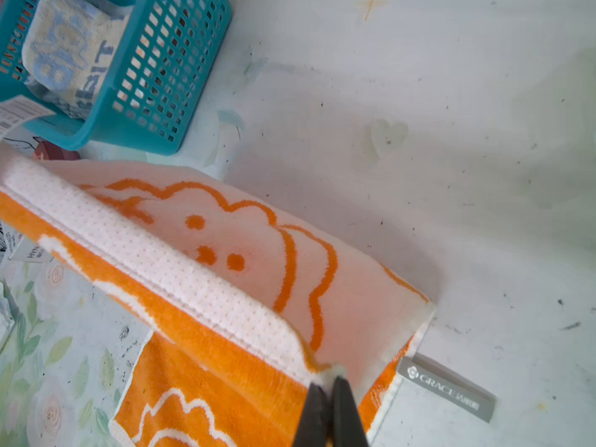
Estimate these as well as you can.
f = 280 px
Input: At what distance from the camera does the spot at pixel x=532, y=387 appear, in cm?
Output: 15.8 centimetres
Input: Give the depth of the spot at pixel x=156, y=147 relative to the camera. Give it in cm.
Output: 34.6 centimetres
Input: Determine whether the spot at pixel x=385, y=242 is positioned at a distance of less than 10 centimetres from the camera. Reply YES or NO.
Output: NO
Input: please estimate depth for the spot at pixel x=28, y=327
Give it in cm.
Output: 46.7 centimetres
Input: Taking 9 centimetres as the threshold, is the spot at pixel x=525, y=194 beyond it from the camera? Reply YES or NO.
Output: YES
